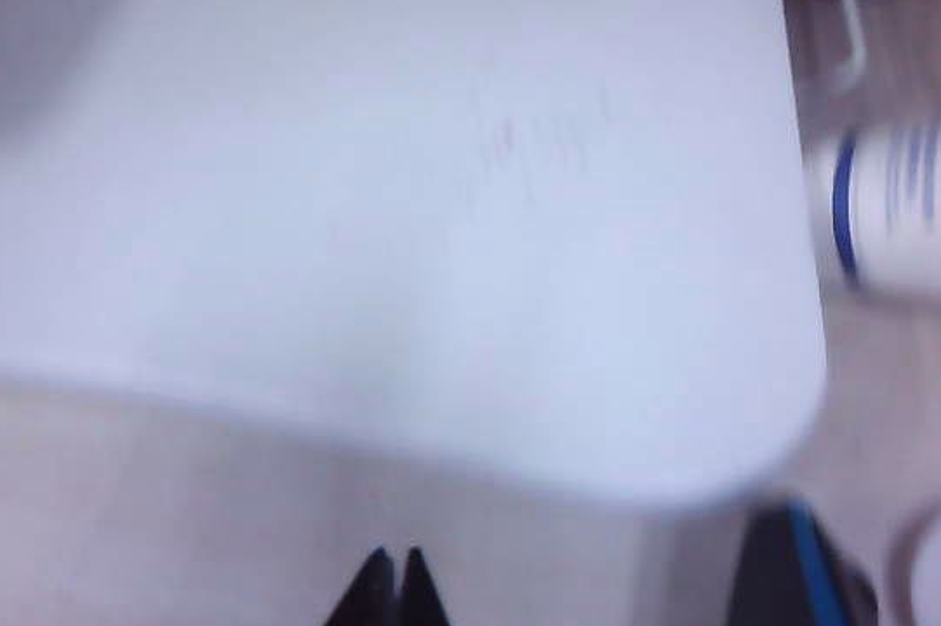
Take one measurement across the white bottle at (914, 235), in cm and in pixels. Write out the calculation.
Actual size ≈ 5.8 cm
Endpoints: (914, 120), (914, 298)
Size in pixels = 298 - 120 = 178 px
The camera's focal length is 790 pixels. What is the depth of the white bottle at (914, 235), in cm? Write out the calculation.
Depth = focal length * actual size / size in pixels = 790 * 5.8 / 178 = 25.7 cm
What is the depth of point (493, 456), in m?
0.210
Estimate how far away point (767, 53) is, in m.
0.301
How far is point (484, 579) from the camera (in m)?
0.243
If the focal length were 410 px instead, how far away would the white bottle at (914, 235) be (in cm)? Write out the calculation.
Depth = focal length * actual size / size in pixels = 410 * 5.8 / 178 = 13.4 cm
